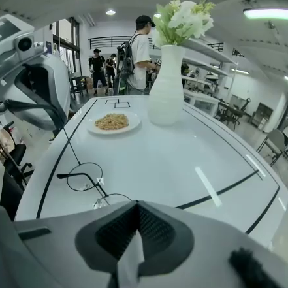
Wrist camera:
Which lies at the greater depth: the white table at <190, 155> or the spot at <209, 107>? -> The spot at <209, 107>.
Which lies at the greater depth: the spot at <210, 88> or the spot at <224, 191>? -> The spot at <210, 88>.
Which lies at the greater depth: the spot at <115, 210> or the spot at <76, 131>? -> The spot at <76, 131>.
Which lies at the greater depth: the spot at <208, 191> or the spot at <228, 132>? -> The spot at <228, 132>.
